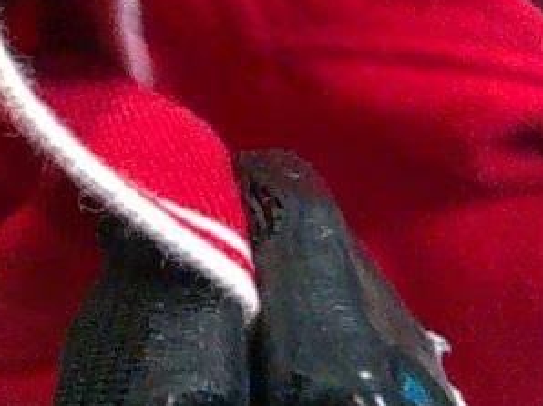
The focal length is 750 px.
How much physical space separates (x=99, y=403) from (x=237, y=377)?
0.011 m

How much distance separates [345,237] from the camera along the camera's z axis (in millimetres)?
72

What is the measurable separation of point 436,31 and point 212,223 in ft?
0.263

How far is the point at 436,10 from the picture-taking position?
0.434 ft

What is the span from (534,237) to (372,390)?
0.309 ft

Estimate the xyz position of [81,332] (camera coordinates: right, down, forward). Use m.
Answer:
(-0.016, 0.011, 0.062)

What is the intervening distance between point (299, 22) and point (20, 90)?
0.078 m

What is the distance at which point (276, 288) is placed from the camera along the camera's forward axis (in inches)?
2.63

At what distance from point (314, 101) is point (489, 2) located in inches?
1.37

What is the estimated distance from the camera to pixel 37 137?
60mm

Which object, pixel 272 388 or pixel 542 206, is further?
pixel 542 206

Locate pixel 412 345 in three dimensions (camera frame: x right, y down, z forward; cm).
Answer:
(1.1, 1.2, 6.6)

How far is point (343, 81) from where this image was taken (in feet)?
0.436

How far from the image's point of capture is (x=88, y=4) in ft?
0.267

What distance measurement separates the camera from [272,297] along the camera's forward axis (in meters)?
0.066

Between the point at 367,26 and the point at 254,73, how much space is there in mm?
21

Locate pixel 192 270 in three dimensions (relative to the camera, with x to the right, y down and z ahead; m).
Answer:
(-0.007, 0.006, 0.064)

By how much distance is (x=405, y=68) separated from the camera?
132mm

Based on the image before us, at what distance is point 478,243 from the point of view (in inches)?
5.64
